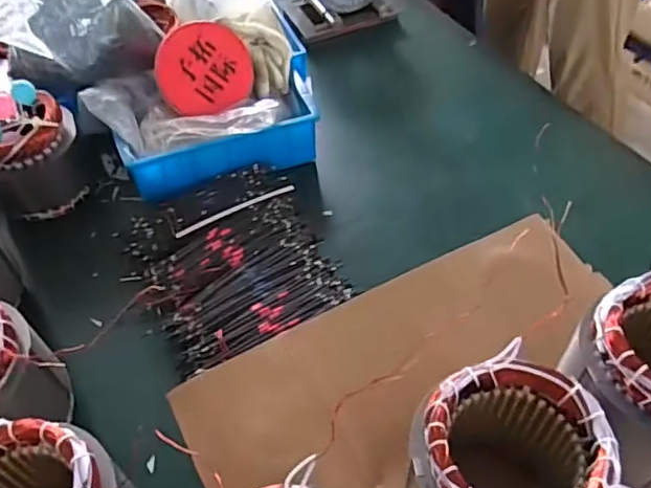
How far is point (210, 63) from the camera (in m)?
0.833
